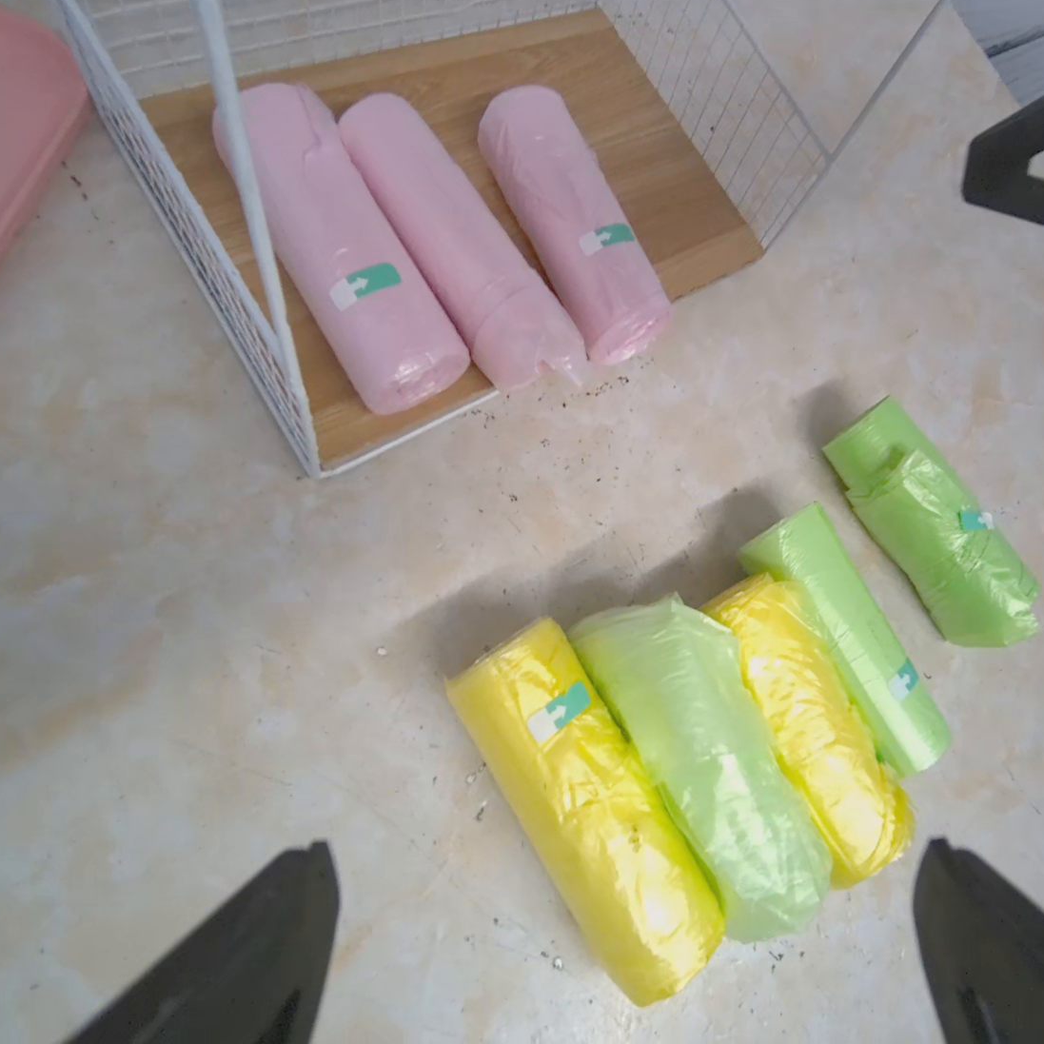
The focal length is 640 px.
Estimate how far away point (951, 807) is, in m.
0.347
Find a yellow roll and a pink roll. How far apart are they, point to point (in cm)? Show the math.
Yellow roll: at (562, 760), depth ≈ 24.1 cm
Pink roll: at (391, 336), depth ≈ 25.5 cm
Offset in the image plane ≈ 16.8 cm
Depth offset = 25.5 − 24.1 = 1.4 cm
Distance = √(offset in the image plane² + depth offset²) = √(16.8² + 1.4²) = 16.9 cm
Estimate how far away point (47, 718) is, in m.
0.231
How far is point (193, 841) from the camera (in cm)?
23.5
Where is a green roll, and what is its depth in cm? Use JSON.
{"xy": [797, 550], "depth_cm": 31.1}
